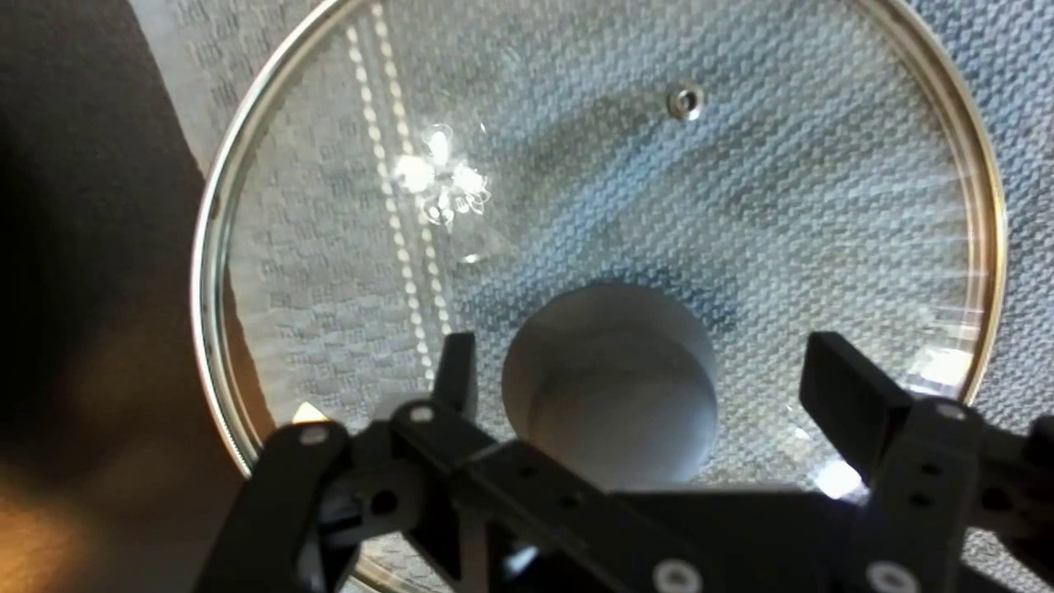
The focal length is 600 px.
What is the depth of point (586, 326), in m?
0.161
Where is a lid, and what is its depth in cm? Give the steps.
Pixel: (496, 153)
Edge pixels: (196, 247), (1005, 247)
Span in the image = 1005 - 196 = 809 px
Actual span: about 25.4 cm
Distance = focal length * actual span / span in the image = 600 * 25.4 / 809 = 18.8 cm
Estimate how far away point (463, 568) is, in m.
0.100
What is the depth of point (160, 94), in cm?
17.7
